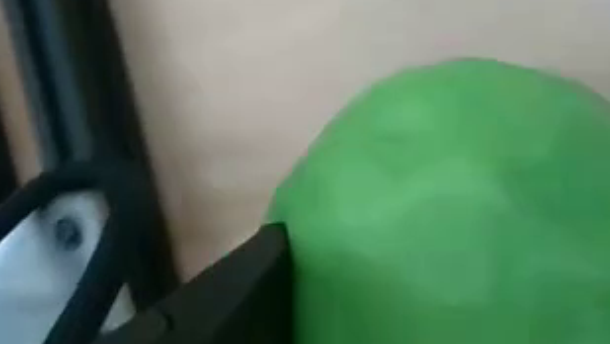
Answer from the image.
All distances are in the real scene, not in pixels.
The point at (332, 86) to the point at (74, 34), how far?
6.8 cm.

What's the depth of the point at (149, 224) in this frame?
17.8 cm.

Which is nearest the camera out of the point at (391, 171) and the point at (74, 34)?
The point at (391, 171).

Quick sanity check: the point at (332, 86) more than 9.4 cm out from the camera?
Yes.

